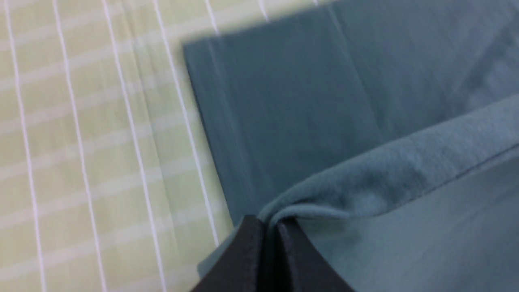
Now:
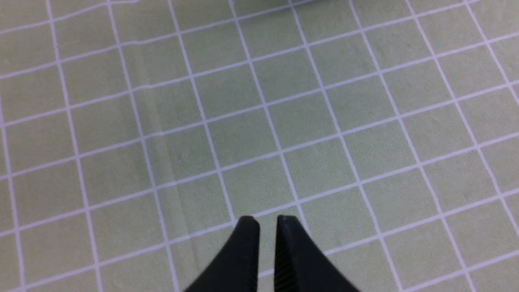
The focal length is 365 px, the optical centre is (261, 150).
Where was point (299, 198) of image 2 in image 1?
out of view
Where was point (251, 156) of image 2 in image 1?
out of view
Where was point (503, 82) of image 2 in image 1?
out of view
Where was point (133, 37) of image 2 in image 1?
out of view
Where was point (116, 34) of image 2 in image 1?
out of view
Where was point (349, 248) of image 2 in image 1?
out of view
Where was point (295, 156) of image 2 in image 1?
out of view
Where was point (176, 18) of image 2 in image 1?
out of view
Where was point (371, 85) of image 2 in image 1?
out of view
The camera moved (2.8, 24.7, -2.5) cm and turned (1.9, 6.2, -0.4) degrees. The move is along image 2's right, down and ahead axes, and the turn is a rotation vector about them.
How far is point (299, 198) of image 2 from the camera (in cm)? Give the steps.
In image 1: out of view, so can't triangulate
Depth by eye ≈ 26.8 cm
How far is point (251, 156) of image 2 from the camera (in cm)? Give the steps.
In image 1: out of view, so can't triangulate
Depth by eye ≈ 27.5 cm
